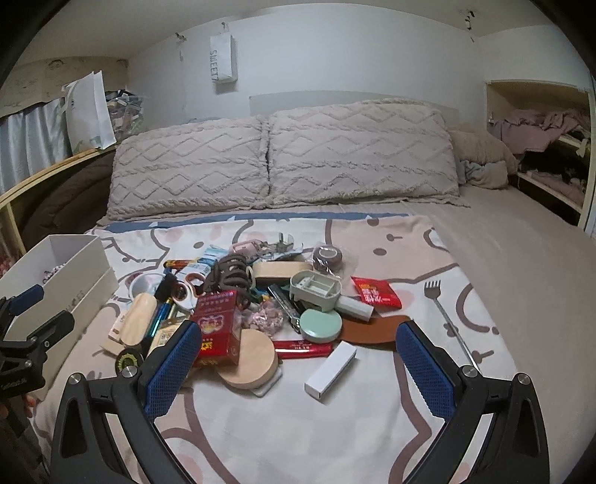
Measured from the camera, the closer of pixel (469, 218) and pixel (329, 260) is pixel (329, 260).
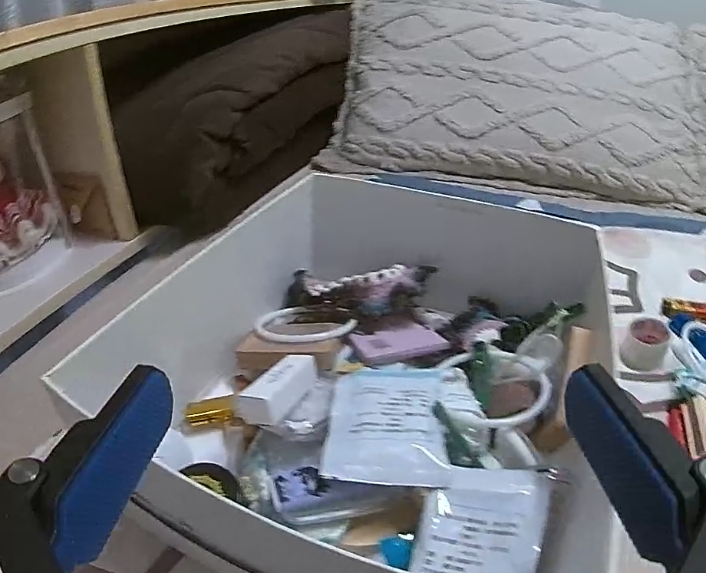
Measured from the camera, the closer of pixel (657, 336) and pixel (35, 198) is pixel (657, 336).
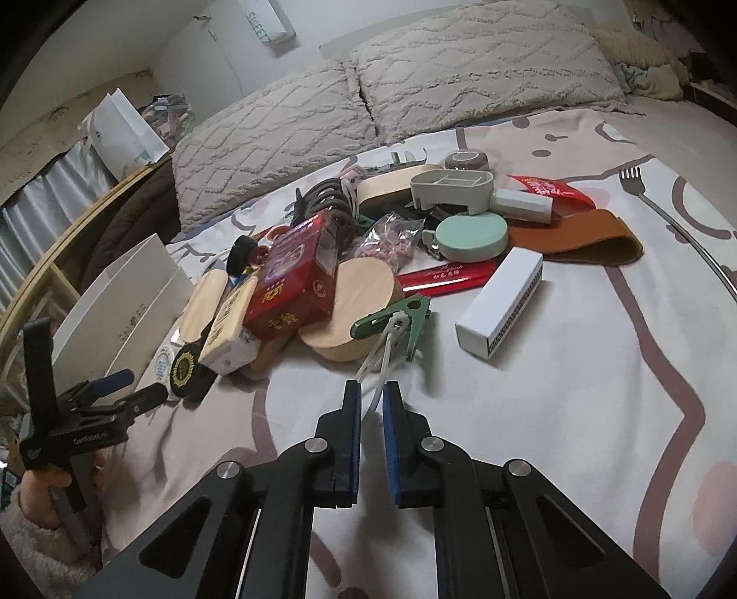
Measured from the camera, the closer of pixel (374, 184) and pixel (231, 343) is pixel (231, 343).
